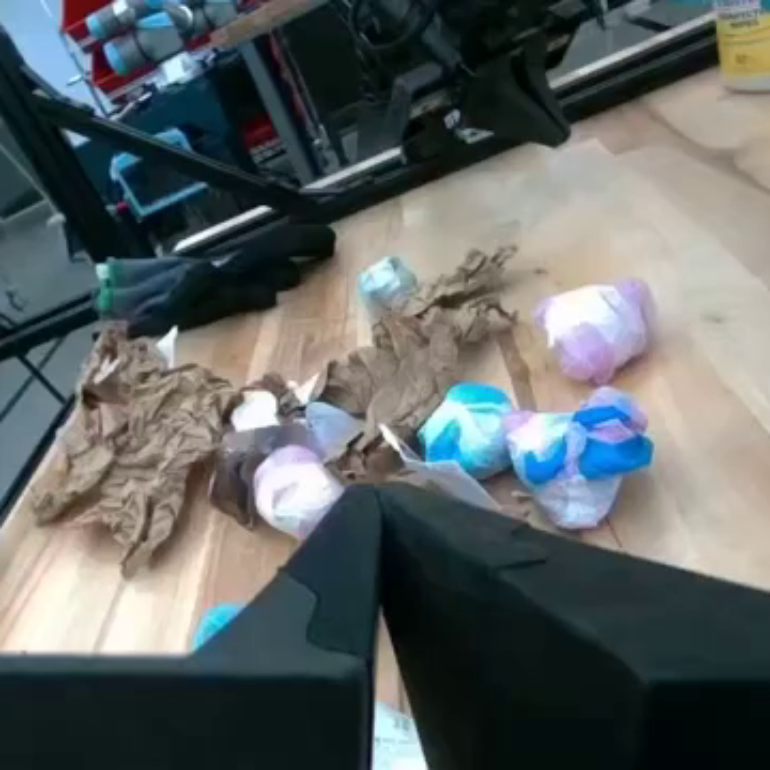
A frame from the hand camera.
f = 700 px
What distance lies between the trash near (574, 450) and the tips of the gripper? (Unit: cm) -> 18.3
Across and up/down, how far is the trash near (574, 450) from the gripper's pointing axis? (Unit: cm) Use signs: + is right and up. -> [9.2, -6.0]
